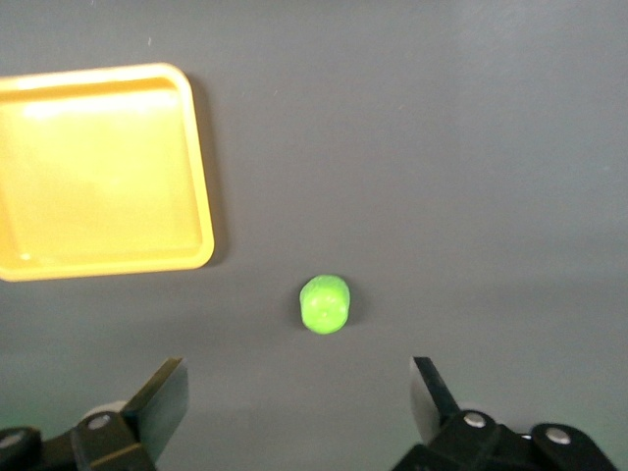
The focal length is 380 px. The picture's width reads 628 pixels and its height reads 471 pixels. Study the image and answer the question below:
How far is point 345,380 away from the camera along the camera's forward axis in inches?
23.56

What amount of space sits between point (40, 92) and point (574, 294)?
0.79 meters

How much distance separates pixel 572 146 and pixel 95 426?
595 millimetres

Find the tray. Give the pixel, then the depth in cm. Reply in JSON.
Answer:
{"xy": [203, 210], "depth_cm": 50.8}

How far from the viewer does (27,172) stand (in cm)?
52.7

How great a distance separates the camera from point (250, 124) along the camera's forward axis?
0.51m

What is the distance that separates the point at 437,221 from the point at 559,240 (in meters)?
0.18

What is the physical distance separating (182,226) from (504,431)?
1.660 feet

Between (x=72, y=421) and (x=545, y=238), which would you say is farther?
(x=72, y=421)

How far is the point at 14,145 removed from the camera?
0.52m

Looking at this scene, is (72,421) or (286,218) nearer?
(286,218)

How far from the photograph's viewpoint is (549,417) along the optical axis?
0.61 m

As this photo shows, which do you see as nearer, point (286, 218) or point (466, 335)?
point (286, 218)

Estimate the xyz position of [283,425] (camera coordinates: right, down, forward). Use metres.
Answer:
(-0.055, 0.310, 0.622)

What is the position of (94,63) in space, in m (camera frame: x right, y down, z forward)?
(-0.291, -0.228, 0.492)

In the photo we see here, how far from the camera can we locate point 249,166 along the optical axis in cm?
52.0

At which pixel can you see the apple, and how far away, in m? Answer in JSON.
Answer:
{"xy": [324, 303], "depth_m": 0.495}

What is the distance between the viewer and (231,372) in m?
0.60

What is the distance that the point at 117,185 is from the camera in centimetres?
53.0
